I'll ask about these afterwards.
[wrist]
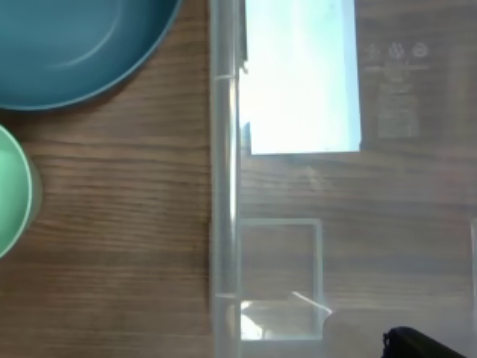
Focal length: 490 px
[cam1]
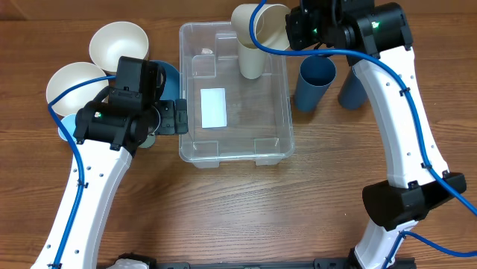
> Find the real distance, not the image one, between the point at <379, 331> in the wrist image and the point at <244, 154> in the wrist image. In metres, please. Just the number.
0.143
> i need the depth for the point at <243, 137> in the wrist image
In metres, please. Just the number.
0.319
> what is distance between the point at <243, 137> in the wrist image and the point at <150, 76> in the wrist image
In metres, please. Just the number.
0.071
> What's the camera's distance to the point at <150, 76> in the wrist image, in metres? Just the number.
0.311
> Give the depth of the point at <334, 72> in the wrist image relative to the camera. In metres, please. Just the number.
0.331
